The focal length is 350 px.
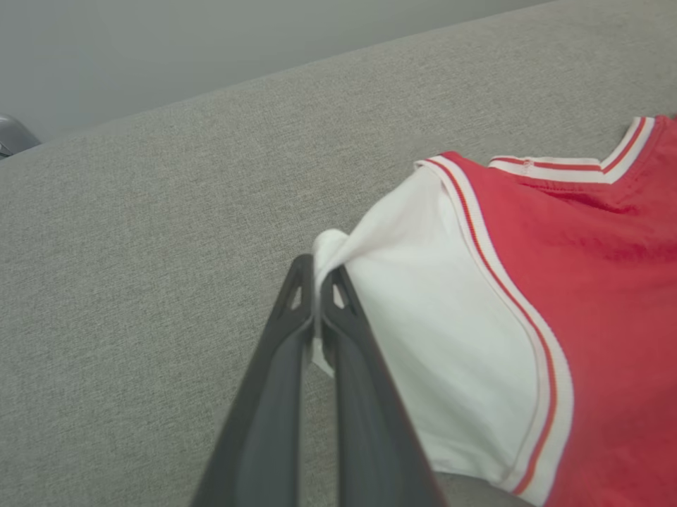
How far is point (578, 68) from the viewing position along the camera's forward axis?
297 mm

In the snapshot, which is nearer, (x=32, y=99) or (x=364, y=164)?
(x=364, y=164)

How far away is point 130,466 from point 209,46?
19.24 inches

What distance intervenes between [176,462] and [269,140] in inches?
8.35

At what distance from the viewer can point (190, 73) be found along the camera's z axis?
18.44 inches

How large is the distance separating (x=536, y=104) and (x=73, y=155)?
1.209ft

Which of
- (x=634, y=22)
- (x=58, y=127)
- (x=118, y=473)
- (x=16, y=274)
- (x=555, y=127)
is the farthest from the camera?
(x=58, y=127)

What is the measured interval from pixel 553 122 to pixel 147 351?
317 mm

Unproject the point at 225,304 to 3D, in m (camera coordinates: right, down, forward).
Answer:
(-0.066, 0.030, 0.197)

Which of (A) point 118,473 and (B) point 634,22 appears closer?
(A) point 118,473

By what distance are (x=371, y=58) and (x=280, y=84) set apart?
89 mm

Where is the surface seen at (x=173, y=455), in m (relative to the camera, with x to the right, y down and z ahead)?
(-0.083, 0.102, 0.167)

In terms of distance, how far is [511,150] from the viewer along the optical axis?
25.1cm

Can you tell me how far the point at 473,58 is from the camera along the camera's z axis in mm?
304

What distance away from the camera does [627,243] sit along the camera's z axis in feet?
0.68

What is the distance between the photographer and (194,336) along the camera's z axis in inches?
7.47

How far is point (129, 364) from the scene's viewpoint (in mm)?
182

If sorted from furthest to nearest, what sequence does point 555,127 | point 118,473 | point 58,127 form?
point 58,127
point 555,127
point 118,473

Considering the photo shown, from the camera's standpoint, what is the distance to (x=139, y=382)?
179mm

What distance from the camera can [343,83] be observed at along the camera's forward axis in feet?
0.94

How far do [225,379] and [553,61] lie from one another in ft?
1.18

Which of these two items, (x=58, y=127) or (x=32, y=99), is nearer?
(x=32, y=99)

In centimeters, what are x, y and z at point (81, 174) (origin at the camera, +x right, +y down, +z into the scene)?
(-19.6, -6.1, 24.1)
